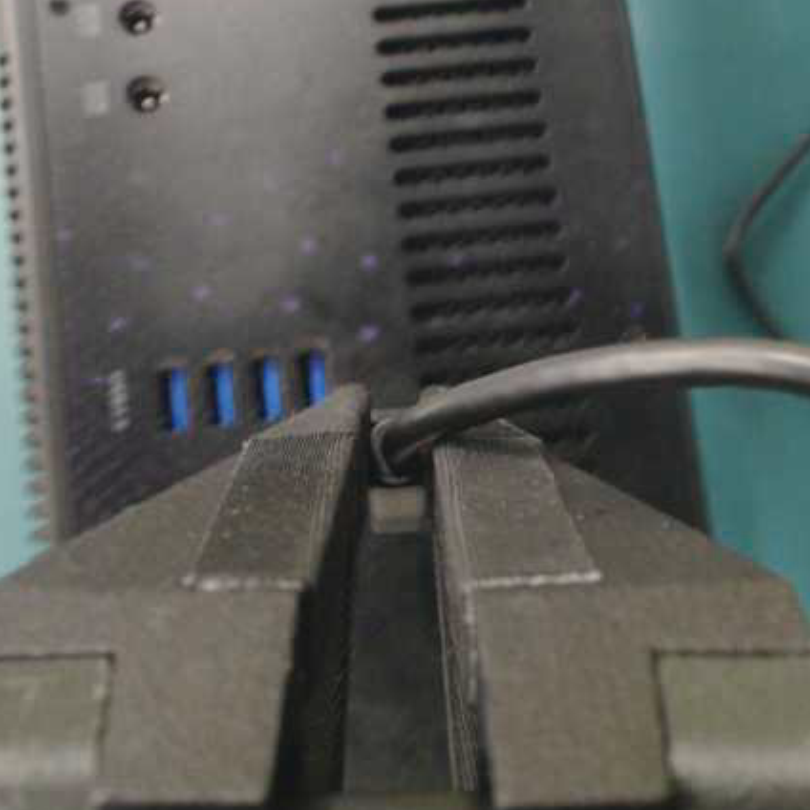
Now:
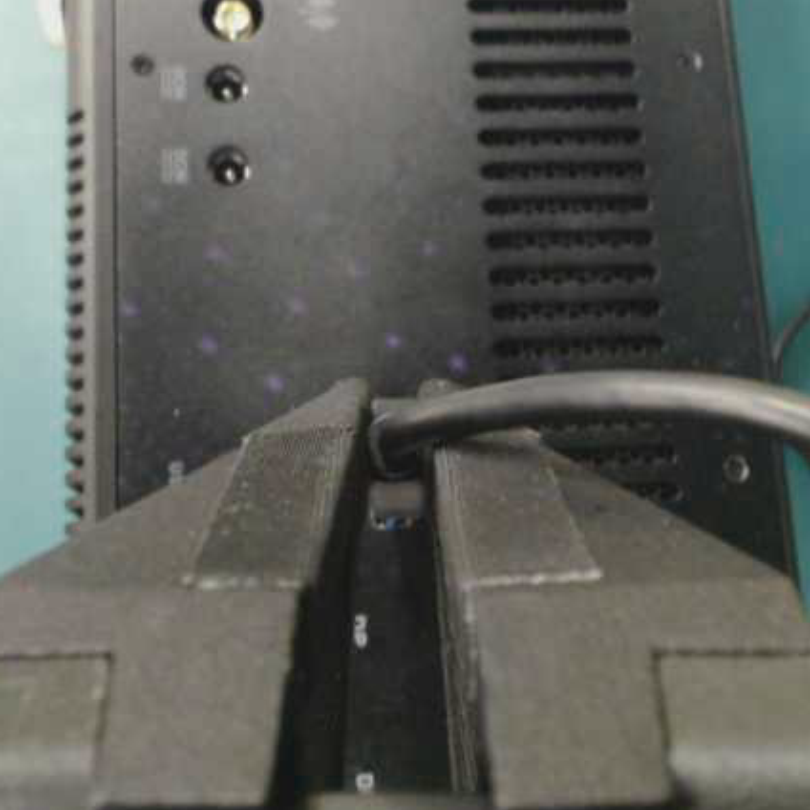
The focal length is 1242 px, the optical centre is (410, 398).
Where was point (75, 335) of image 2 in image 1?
[17, 262]
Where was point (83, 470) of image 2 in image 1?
[35, 385]
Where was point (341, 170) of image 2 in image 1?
[250, 91]
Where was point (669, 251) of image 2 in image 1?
[561, 144]
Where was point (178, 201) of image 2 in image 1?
[101, 132]
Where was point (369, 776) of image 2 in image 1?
hidden
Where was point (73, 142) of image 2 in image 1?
[2, 83]
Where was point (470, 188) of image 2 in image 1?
[372, 96]
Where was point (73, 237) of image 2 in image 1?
[9, 172]
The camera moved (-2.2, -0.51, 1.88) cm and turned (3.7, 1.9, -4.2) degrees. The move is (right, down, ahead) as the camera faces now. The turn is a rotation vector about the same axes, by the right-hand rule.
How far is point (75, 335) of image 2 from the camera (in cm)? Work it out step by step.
Match in image 1: (17, 262)
Lens distortion: small
Corrected for the turn = (17, 262) rotated by (-3.7, -1.9, 4.2) degrees = (-18, 312)
Shift in x = -18 - 75 = -93 px
Pixels from centre = -18 - 410 = -428 px
Depth = (focal length * move right - pixels from centre * move ahead) / shift = (1242 * (-2.2) - (-428) * 1.88) / (-93) = (-2732.4 - (-804.64)) / (-93) = -1927.76 / (-93) = 20.7 cm
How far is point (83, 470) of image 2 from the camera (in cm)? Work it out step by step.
Match in image 1: (35, 385)
Lens distortion: small
Corrected for the turn = (35, 385) rotated by (-3.7, -1.9, 4.2) degrees = (-12, 436)
Shift in x = -12 - 83 = -95 px
Pixels from centre = -12 - 410 = -422 px
Depth = (focal length * move right - pixels from centre * move ahead) / shift = (1242 * (-2.2) - (-422) * 1.88) / (-95) = (-2732.4 - (-793.36)) / (-95) = -1939.04 / (-95) = 20.4 cm
